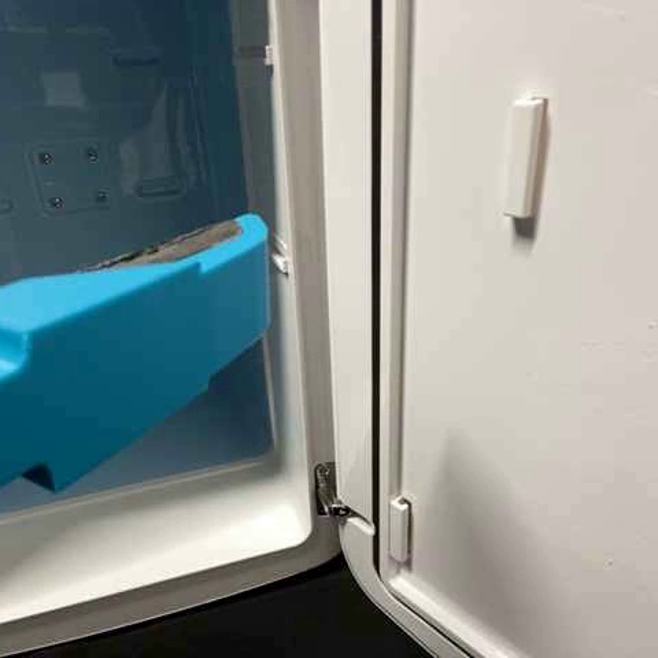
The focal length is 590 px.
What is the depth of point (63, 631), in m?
0.310
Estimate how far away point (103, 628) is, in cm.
31.5
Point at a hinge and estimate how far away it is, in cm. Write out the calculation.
Location: (331, 506)
Edge pixels: (318, 465), (336, 515)
Apparent size = sqrt((336 - 318)^2 + (515 - 465)^2) = 53 px
True size ≈ 2.7 cm
Distance = focal length * true size / apparent size = 590 * 2.7 / 53 = 30.1 cm
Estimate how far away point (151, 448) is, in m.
0.378
